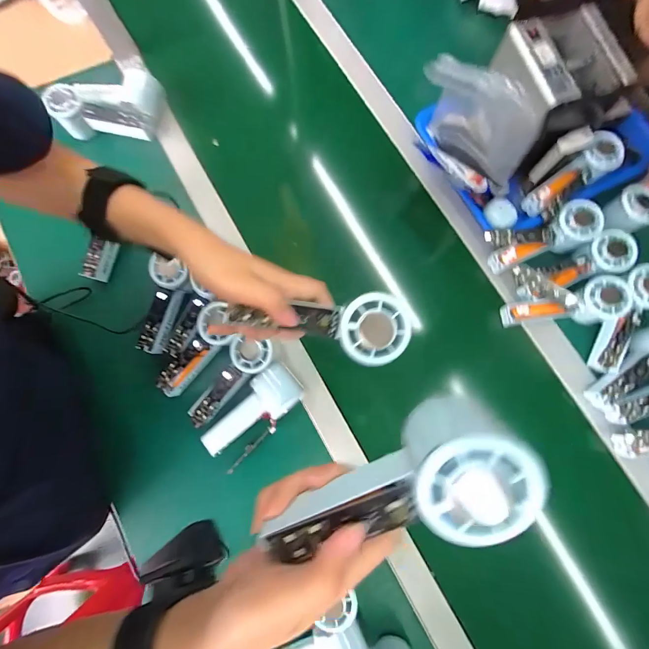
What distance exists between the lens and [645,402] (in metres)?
0.433

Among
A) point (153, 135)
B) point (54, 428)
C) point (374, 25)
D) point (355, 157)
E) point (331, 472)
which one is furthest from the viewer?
point (355, 157)

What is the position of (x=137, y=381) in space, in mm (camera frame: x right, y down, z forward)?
(-272, 83, 482)

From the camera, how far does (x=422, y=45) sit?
626mm

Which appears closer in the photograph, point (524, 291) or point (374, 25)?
point (524, 291)

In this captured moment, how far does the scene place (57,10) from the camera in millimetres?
571

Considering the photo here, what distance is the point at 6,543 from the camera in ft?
1.107

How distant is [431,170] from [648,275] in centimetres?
32.6

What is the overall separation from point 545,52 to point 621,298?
325 millimetres

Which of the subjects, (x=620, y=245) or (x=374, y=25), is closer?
(x=620, y=245)

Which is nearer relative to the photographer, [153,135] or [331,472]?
[331,472]

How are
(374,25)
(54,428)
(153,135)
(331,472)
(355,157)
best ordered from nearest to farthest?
1. (331,472)
2. (54,428)
3. (153,135)
4. (374,25)
5. (355,157)

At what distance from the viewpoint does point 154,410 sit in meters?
0.482

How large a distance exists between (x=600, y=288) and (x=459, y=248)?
225 mm

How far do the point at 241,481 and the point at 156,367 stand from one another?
0.684 ft

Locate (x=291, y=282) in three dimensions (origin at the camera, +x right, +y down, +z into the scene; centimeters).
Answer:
(-2.8, -3.6, 28.1)

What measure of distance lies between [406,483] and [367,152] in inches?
37.98

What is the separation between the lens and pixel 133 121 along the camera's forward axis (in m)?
0.519

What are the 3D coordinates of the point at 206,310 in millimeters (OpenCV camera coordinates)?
(-158, -19, 443)

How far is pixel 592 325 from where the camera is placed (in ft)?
1.547

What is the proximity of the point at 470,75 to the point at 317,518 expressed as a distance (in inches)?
18.06

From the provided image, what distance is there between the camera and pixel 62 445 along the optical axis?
16.55 inches

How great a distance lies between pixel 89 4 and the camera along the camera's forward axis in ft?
1.664
